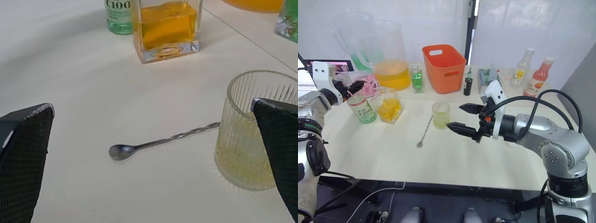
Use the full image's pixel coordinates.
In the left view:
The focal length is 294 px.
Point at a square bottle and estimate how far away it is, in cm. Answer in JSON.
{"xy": [168, 17], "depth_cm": 39.0}
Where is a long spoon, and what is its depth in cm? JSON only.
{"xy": [163, 140], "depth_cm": 32.3}
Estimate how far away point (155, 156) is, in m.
0.308
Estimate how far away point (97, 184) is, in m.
0.288
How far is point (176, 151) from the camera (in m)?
0.311
